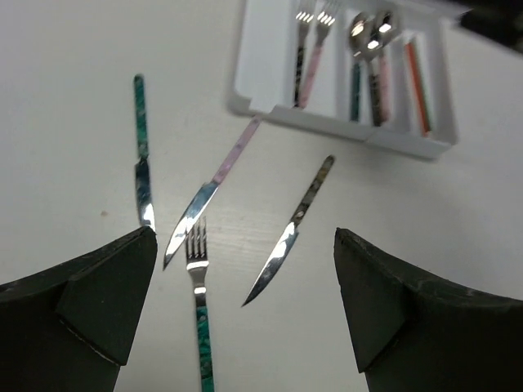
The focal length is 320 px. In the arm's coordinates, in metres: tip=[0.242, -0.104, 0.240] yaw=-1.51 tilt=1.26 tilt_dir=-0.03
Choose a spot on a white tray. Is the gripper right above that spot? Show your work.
White tray: pixel (264, 77)
Where the gripper would land: (192, 284)
Gap right in the picture ~ 0.080 m
Gap up in the picture ~ 0.295 m
Picture right, in the arm's axes = (cos(yaw), sin(yaw)) = (cos(-1.51), sin(-1.51)) = (0.061, -0.998)
Picture up, in the arm's axes = (-sin(yaw), cos(yaw)) = (0.998, 0.061)
Move = gap right * picture right + gap up * picture up = 0.080 * (0.061, -0.998) + 0.295 * (0.998, 0.061) = (0.299, -0.062) m
New position = tip + move = (0.242, -0.104) + (0.299, -0.062) = (0.541, -0.166) m
Length of the move = sqrt(0.299**2 + (-0.062)**2) = 0.305 m
Lined up (within 0.02 m)? 0.305 >= 0.02, so no
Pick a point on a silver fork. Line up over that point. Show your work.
Silver fork: pixel (197, 256)
Where the gripper would land: (192, 284)
Gap right in the picture ~ 0.004 m
Gap up in the picture ~ 0.031 m
Picture right, in the arm's axes = (cos(yaw), sin(yaw)) = (cos(-1.51), sin(-1.51)) = (0.061, -0.998)
Picture up, in the arm's axes = (-sin(yaw), cos(yaw)) = (0.998, 0.061)
Move = gap right * picture right + gap up * picture up = 0.004 * (0.061, -0.998) + 0.031 * (0.998, 0.061) = (0.031, -0.002) m
New position = tip + move = (0.242, -0.104) + (0.031, -0.002) = (0.273, -0.106) m
Length of the move = sqrt(0.031**2 + (-0.002)**2) = 0.031 m
Lined up before the move (within 0.02 m)? 0.031 >= 0.02, so no
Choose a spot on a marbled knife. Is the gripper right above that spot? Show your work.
Marbled knife: pixel (283, 245)
Where the gripper would land: (192, 284)
Gap right in the picture ~ 0.108 m
Gap up in the picture ~ 0.050 m
Picture right, in the arm's axes = (cos(yaw), sin(yaw)) = (cos(-1.51), sin(-1.51)) = (0.061, -0.998)
Picture up, in the arm's axes = (-sin(yaw), cos(yaw)) = (0.998, 0.061)
Move = gap right * picture right + gap up * picture up = 0.108 * (0.061, -0.998) + 0.050 * (0.998, 0.061) = (0.056, -0.105) m
New position = tip + move = (0.242, -0.104) + (0.056, -0.105) = (0.298, -0.209) m
Length of the move = sqrt(0.056**2 + (-0.105)**2) = 0.119 m
Lined up (within 0.02 m)? 0.119 >= 0.02, so no
